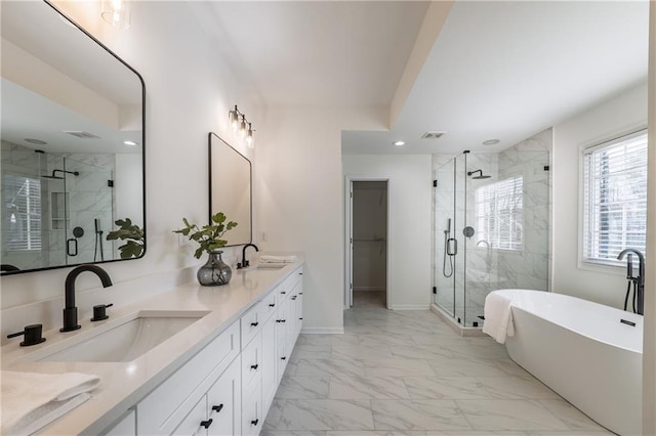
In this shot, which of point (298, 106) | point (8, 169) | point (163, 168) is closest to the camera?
point (8, 169)

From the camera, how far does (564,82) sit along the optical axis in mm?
2273

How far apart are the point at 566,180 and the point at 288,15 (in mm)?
3346

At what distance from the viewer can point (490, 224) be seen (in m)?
3.85

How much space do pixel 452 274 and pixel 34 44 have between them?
4410mm

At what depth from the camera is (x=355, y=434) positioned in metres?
1.80

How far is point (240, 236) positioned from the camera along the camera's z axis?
284 cm

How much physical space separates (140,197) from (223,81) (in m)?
1.51

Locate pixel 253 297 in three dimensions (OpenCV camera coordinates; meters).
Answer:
(-0.38, 0.40, 1.49)

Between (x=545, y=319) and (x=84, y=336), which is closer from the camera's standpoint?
(x=84, y=336)

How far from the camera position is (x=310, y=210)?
3555mm

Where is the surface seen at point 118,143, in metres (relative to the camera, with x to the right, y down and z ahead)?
(-0.93, -0.33, 1.29)

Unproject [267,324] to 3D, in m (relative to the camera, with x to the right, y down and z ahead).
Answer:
(-0.38, 0.66, 1.80)

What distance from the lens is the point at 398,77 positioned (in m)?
2.83

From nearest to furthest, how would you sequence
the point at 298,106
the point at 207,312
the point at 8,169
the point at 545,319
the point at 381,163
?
the point at 8,169 < the point at 207,312 < the point at 545,319 < the point at 298,106 < the point at 381,163

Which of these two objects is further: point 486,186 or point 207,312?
point 486,186

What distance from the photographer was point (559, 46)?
181 centimetres

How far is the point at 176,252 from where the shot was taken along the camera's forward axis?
5.81ft

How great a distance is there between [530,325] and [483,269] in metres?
1.45

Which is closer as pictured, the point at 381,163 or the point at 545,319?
the point at 545,319

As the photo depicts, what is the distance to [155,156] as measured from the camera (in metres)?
1.56

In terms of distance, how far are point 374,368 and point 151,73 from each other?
276 centimetres

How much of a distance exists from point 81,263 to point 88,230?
0.43 ft
